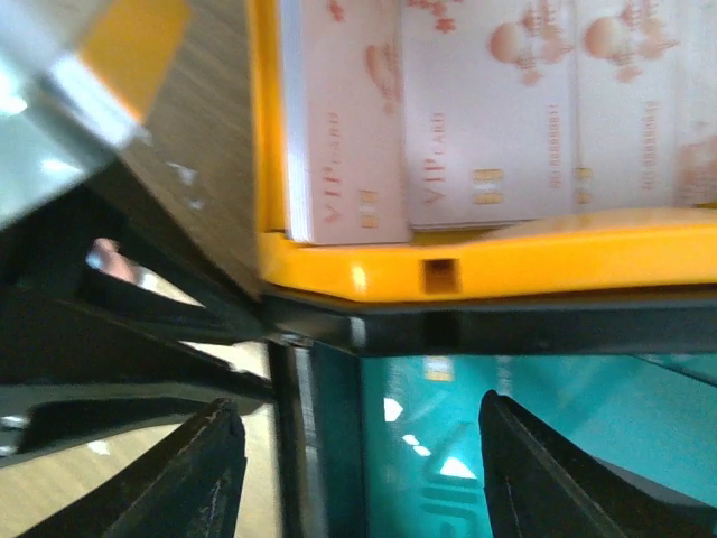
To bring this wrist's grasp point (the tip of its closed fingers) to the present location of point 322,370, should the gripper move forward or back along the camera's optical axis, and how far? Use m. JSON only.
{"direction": "forward", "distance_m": 0.030}

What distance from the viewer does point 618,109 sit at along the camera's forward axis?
0.134 m

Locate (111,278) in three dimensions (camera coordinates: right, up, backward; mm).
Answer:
(-83, -3, -145)

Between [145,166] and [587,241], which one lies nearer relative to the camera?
[587,241]

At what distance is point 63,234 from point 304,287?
0.219 feet

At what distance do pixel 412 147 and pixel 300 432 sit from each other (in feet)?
0.321

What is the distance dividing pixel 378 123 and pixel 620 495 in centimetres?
11.1

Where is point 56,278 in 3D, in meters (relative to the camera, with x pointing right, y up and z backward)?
(-0.086, -0.002, -0.123)

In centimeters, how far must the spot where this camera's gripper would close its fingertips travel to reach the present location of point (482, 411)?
2.7

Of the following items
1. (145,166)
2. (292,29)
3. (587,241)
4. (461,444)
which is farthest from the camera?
(145,166)

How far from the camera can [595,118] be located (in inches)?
5.33

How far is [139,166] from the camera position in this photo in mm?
179

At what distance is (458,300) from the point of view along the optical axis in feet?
0.269

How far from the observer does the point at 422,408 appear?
15.4cm

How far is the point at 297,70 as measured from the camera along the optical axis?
10.8 centimetres

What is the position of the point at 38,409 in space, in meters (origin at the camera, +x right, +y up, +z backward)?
(-0.087, -0.037, -0.117)

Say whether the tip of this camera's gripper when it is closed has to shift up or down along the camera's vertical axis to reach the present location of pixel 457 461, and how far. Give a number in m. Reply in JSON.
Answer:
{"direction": "down", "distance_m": 0.033}

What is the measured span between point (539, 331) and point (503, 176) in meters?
0.077

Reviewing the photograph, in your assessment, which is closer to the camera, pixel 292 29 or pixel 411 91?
pixel 292 29

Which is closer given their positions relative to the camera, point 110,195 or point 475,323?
point 475,323

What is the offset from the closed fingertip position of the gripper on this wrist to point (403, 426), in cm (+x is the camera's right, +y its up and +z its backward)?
(1.5, -2.2, -6.0)

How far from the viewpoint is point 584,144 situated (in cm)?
13.7

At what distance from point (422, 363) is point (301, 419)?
4.9 cm

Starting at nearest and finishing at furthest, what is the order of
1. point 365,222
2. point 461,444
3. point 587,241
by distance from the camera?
point 587,241 → point 365,222 → point 461,444

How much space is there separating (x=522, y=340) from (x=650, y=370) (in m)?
0.086

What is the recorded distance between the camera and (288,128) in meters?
0.111

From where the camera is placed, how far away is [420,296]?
0.084m
